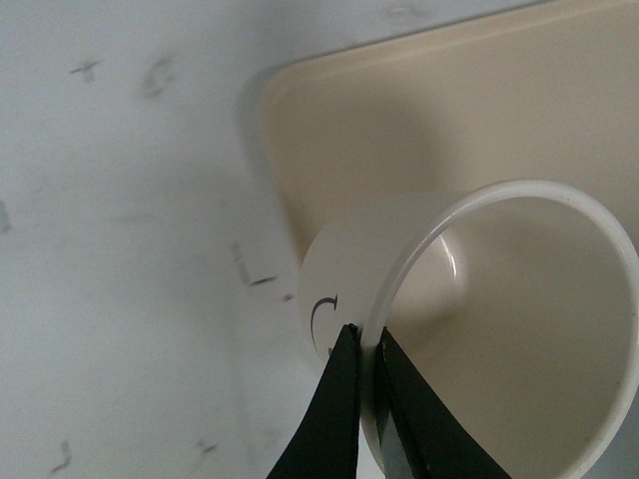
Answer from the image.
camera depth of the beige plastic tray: 28 cm
